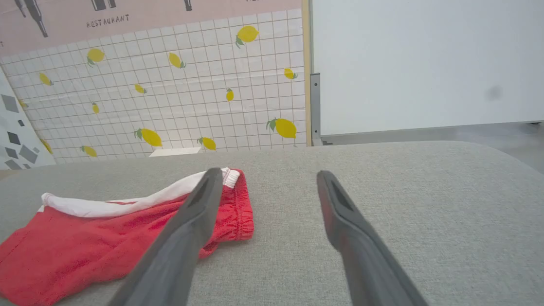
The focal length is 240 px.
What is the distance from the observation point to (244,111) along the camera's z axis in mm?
933

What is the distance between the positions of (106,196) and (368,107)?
98.7cm

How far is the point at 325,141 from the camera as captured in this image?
113.6 centimetres

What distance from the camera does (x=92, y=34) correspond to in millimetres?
827

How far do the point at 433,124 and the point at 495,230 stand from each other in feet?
3.143

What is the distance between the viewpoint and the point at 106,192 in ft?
1.235

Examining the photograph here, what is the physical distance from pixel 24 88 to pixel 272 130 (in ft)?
3.524

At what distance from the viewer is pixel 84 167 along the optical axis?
1.571 ft

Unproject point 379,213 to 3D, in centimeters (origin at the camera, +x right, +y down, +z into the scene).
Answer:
(12.4, 7.0, 28.1)

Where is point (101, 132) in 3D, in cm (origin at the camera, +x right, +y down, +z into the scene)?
(-75.7, -9.1, 102.5)

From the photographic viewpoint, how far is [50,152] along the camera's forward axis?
3.605ft

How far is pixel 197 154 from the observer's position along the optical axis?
476mm

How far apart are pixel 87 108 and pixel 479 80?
63.22 inches

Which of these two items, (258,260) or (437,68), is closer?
(258,260)

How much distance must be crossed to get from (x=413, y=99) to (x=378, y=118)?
0.493 feet

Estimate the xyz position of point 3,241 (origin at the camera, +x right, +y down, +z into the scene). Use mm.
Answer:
(-366, 121, 294)

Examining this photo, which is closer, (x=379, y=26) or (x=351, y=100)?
(x=379, y=26)

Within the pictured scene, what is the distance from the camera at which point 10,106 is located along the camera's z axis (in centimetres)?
98.3

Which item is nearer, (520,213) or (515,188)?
(520,213)

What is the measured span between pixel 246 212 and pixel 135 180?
25.1 cm

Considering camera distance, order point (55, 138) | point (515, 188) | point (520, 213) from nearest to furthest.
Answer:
1. point (520, 213)
2. point (515, 188)
3. point (55, 138)

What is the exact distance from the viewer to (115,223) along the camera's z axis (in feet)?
0.864

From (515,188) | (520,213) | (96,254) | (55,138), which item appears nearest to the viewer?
(96,254)
